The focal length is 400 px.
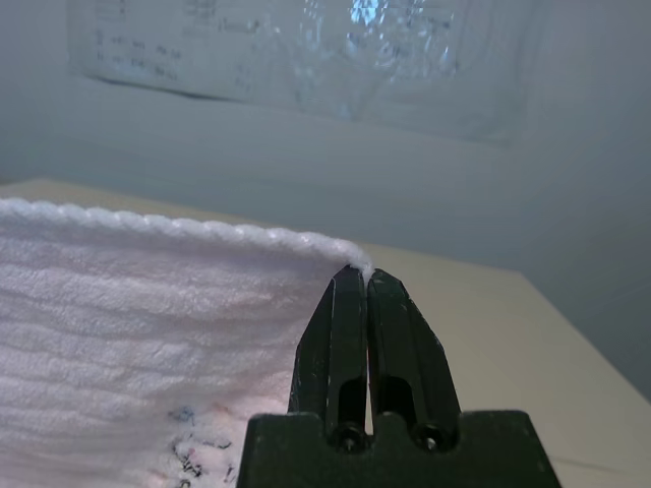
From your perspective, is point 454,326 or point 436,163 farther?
point 436,163

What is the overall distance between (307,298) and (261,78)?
41.63 inches

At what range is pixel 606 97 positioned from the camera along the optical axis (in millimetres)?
995

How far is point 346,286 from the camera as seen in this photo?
0.356 ft

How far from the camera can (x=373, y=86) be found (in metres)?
1.040

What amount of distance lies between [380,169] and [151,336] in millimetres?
1010

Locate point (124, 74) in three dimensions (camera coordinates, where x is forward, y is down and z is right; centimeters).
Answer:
(113.3, -48.9, -55.9)

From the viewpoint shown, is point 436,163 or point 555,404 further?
point 436,163

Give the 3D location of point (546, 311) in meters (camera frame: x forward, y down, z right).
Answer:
(0.730, 0.120, 0.412)

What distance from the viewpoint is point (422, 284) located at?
75.4cm

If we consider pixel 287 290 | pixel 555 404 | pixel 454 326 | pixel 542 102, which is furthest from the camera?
pixel 542 102

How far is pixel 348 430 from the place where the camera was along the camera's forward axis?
0.068 metres

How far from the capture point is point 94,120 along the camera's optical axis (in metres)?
1.194

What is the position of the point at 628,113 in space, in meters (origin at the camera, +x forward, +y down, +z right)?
(1.000, -0.334, 0.772)

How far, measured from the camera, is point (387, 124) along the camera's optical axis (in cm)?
106.8

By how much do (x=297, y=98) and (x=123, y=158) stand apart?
0.571 m

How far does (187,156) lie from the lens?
1184 millimetres

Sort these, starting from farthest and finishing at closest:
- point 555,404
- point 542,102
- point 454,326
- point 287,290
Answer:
point 542,102, point 454,326, point 555,404, point 287,290

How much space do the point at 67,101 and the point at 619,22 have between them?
1488mm

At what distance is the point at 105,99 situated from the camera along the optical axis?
1.166 metres

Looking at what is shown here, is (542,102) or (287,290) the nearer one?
(287,290)

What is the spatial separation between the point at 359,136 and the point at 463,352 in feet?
2.335

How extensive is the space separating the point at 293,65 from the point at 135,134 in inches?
20.37
